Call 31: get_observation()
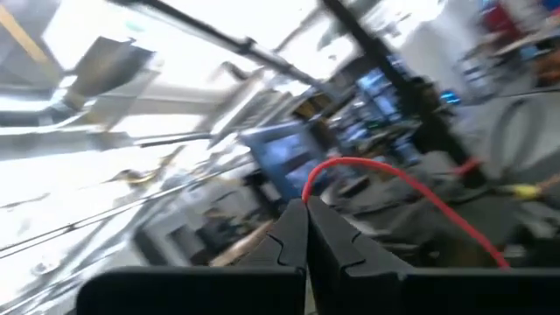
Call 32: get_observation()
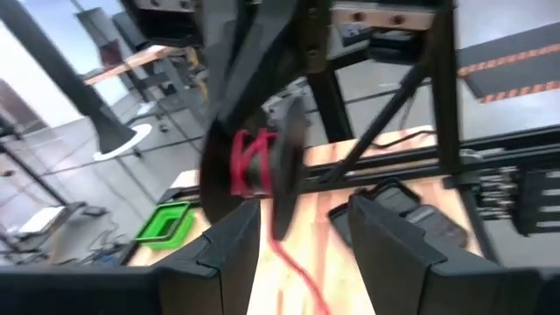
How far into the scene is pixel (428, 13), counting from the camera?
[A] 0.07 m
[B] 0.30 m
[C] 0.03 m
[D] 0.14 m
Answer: [D] 0.14 m
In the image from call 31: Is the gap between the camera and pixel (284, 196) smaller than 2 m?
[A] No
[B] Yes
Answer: [B] Yes
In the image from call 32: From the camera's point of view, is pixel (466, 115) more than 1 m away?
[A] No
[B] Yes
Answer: [B] Yes
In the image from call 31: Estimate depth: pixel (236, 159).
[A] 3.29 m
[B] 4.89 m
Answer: [B] 4.89 m
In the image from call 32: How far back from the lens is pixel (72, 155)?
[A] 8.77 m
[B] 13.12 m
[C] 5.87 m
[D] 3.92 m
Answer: [D] 3.92 m
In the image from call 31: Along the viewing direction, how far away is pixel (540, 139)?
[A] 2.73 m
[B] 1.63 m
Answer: [A] 2.73 m
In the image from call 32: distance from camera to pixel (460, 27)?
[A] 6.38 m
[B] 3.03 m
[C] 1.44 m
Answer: [B] 3.03 m
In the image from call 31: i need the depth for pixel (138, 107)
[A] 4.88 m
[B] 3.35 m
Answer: [B] 3.35 m
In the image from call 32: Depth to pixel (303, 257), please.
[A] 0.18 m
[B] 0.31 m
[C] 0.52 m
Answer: [C] 0.52 m
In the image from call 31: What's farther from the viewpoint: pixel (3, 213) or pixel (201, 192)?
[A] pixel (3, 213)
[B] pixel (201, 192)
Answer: [B] pixel (201, 192)
